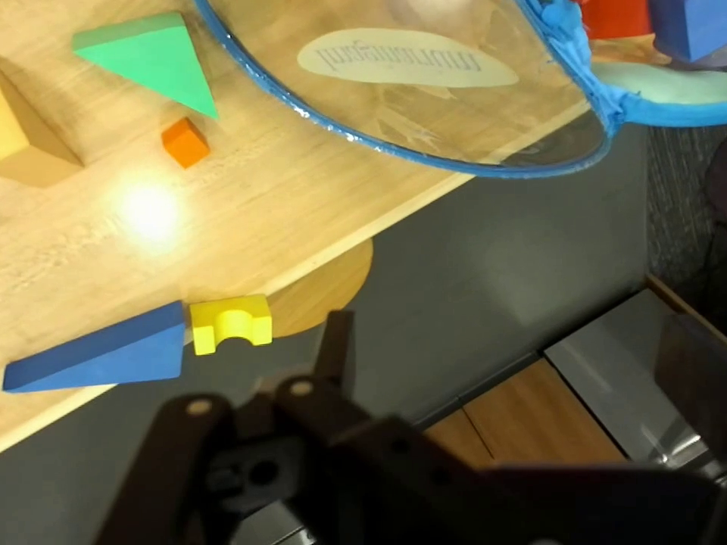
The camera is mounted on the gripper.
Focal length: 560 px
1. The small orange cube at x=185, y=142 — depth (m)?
0.436 meters
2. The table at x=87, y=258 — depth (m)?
0.483 meters
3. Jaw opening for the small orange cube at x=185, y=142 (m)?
0.030 meters
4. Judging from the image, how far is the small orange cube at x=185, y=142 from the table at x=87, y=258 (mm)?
145 millimeters
